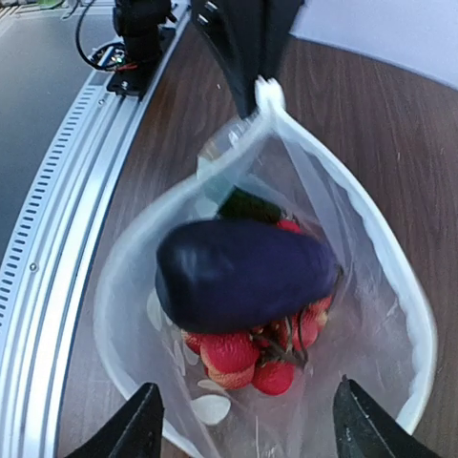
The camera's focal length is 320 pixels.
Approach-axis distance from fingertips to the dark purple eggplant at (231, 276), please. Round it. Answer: 8 cm
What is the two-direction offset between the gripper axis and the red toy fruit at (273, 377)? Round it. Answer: right by 2 cm, down by 13 cm
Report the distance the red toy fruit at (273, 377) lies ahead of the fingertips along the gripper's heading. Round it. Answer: 12 cm
